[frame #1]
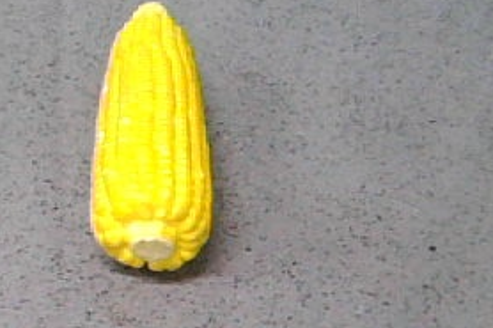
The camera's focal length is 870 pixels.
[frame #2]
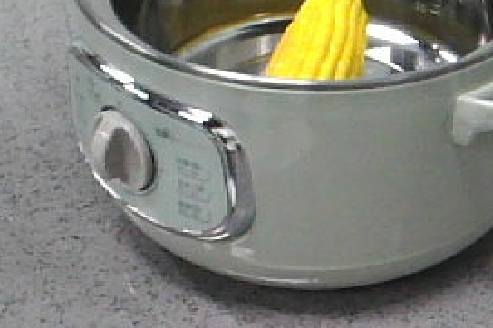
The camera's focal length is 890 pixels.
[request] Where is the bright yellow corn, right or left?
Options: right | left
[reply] right
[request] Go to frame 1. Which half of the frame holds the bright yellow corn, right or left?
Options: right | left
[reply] left
